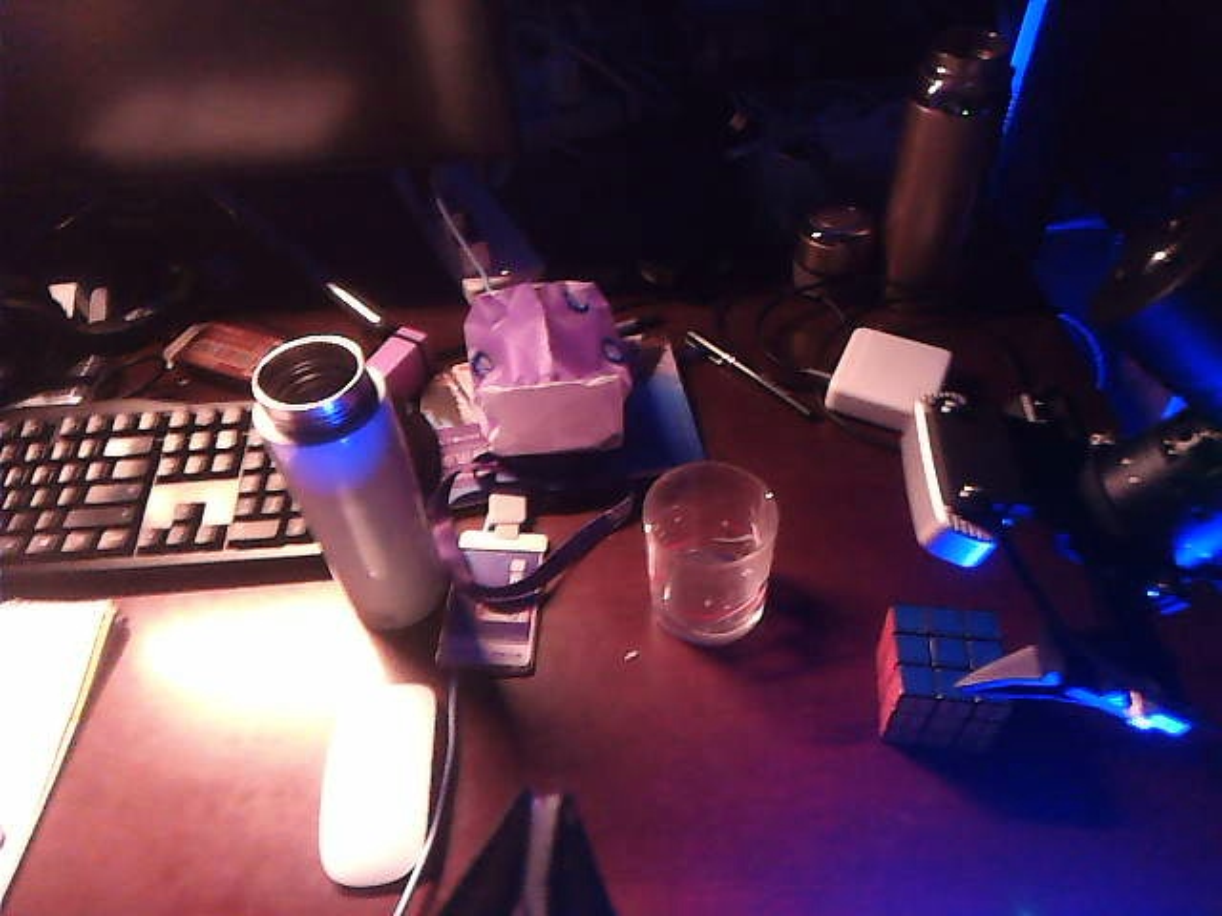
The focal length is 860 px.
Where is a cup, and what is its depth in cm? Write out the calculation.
Position in the image: (711, 514)
Endpoints: (711, 462), (711, 644)
Apparent size = 644 - 462 = 182 px
True size ~ 11.5 cm
Distance = focal length * true size / apparent size = 860 * 11.5 / 182 = 54.3 cm
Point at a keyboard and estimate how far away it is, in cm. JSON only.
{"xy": [134, 497], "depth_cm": 61.4}
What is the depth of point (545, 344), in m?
0.608
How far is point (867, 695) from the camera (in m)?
0.521
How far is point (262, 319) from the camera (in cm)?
77.7
